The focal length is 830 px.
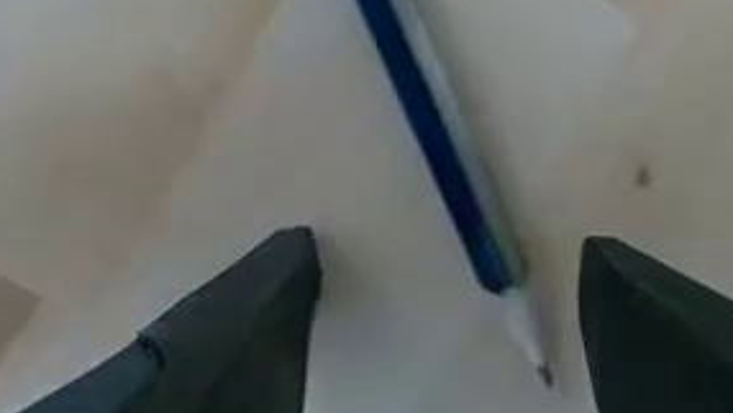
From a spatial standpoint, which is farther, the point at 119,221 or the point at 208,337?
the point at 119,221

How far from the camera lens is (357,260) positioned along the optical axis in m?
0.111

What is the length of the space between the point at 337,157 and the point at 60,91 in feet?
0.115

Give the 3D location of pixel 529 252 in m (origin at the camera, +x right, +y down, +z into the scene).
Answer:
(0.022, 0.006, 0.114)

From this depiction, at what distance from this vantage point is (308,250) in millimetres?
104

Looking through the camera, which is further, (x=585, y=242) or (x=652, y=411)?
(x=585, y=242)

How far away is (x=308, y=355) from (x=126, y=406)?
50 millimetres

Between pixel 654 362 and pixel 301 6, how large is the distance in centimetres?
5.8

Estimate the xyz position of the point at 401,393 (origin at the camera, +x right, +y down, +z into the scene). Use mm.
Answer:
(5, 25, 116)

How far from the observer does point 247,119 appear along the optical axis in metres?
0.105

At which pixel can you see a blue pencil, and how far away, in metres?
[375,19], 0.103 metres

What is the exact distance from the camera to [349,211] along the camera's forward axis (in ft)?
0.359

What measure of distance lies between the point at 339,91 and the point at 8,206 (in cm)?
4.3

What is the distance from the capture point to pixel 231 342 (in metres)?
0.075

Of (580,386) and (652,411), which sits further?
(580,386)

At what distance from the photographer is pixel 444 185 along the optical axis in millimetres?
109

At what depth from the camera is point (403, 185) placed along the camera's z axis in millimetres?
110

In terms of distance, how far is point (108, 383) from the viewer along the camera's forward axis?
68mm
